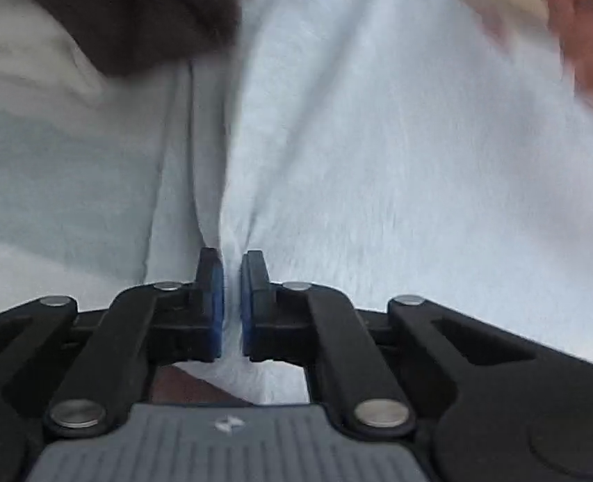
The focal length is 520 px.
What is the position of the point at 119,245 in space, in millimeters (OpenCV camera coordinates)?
(-81, 4, 231)

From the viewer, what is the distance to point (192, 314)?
0.340ft

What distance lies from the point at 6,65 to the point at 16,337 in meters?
0.192

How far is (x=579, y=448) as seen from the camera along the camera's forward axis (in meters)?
0.059

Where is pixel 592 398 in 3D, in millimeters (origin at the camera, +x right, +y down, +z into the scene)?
(45, 25, 67)

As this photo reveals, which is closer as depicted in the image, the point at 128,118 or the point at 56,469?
the point at 56,469

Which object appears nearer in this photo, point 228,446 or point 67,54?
point 228,446

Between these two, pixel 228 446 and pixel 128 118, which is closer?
pixel 228 446

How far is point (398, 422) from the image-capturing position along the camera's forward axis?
66 millimetres

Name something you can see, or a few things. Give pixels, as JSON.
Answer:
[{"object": "pale blue garment", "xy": [386, 144]}]

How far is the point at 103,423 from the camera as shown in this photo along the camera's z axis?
0.203 ft

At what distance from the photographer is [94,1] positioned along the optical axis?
0.596ft

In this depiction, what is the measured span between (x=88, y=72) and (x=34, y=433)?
0.657ft

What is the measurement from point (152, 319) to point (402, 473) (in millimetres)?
57

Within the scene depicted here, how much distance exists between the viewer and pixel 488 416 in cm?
6.6

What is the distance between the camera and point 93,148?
9.86 inches

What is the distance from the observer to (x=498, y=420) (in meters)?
0.065

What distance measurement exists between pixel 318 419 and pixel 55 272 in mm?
180
